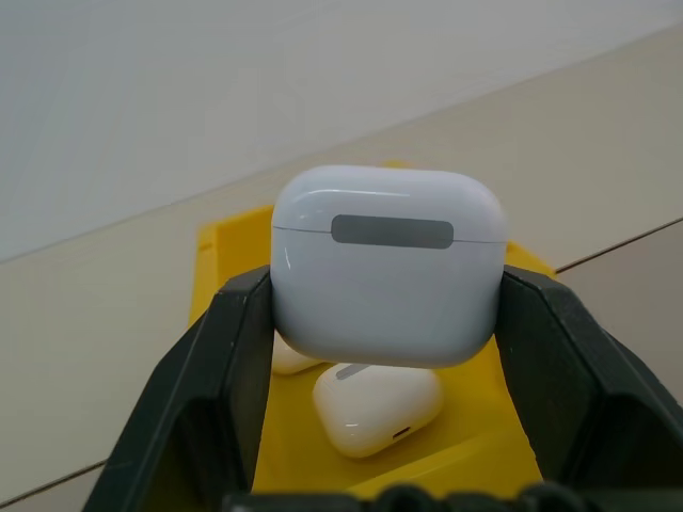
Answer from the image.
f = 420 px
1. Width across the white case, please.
Approx. 1.9in.
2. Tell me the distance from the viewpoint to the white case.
Approx. 3.3in.
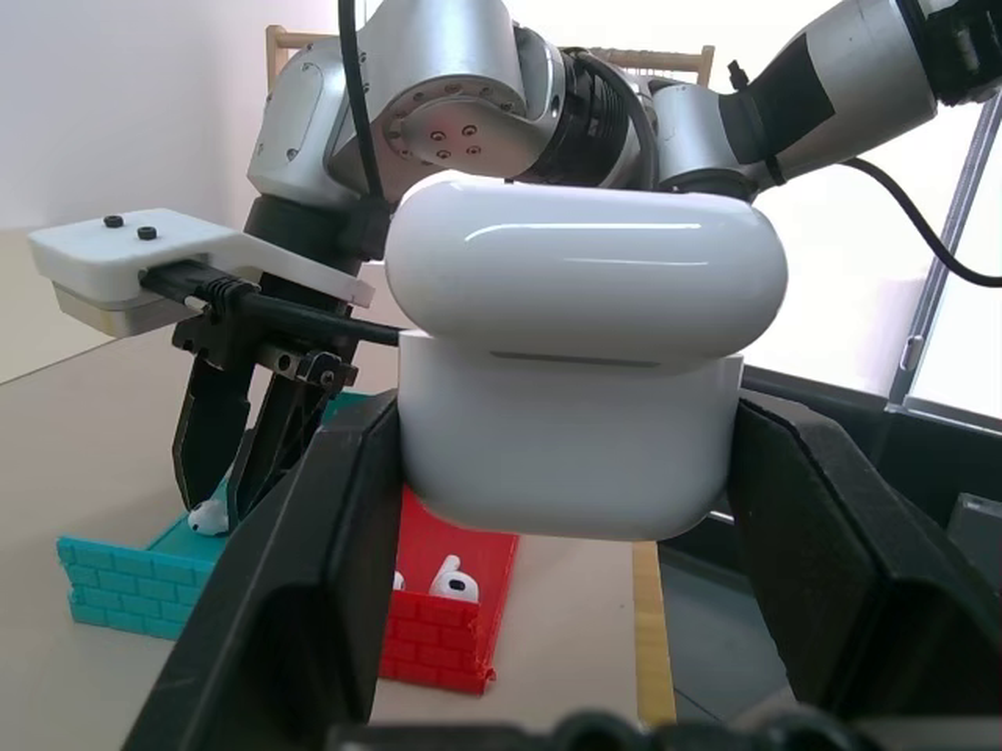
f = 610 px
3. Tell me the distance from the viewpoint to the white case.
Approx. 3.3in.
